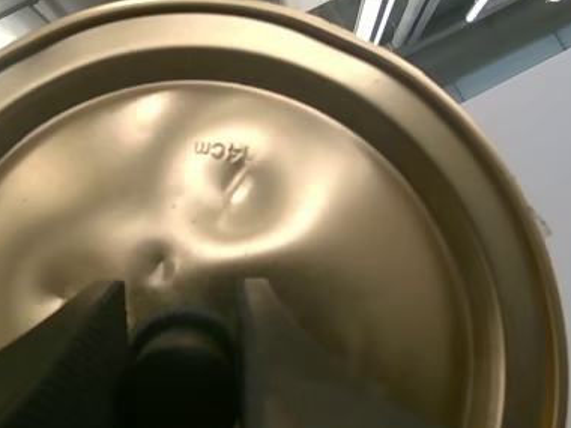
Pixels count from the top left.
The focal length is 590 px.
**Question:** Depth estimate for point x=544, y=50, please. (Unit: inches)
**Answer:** Its depth is about 159.7 inches.

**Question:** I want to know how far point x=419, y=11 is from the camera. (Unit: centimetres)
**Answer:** 362.6 centimetres, roughly.

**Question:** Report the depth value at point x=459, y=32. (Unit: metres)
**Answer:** The depth is 4.157 metres.

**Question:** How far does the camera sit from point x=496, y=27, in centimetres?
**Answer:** Its depth is about 411.8 centimetres.

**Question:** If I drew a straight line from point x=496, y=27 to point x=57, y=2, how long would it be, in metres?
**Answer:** Estimated: 3.354 metres.

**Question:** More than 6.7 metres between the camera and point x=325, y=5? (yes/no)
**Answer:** No.

